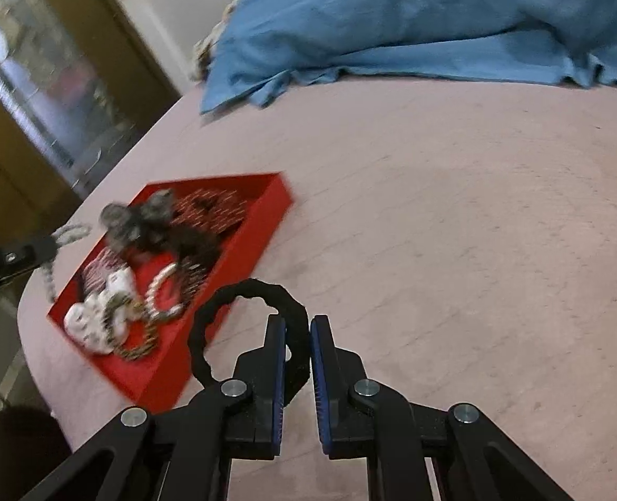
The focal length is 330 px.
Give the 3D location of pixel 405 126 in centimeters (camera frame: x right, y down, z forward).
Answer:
(10.9, -13.6, 32.7)

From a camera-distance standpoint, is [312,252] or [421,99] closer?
[312,252]

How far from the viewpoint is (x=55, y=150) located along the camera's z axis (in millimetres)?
812

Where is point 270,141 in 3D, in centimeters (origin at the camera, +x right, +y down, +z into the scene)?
(-5.1, -14.9, 42.1)

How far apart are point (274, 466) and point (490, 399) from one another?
4.94 inches

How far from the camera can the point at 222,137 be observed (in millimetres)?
499

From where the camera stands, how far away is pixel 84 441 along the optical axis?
0.207 metres

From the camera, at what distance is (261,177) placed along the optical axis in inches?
12.02

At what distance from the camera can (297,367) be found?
12.1 centimetres

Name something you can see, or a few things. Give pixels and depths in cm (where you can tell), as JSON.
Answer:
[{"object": "tray", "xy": [162, 369], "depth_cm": 19.3}, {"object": "black wavy ring-shaped hair tie", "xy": [246, 303]}]

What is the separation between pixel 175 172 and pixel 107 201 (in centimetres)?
20.1

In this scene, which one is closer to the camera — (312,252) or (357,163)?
(312,252)

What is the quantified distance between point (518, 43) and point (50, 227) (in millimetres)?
1315

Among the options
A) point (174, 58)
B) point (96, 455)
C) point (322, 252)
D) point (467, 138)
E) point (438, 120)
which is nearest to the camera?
point (96, 455)

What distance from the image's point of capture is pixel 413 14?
362 mm

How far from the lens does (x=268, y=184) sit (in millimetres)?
308

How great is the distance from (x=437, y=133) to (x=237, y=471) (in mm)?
338

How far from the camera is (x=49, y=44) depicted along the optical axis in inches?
26.51
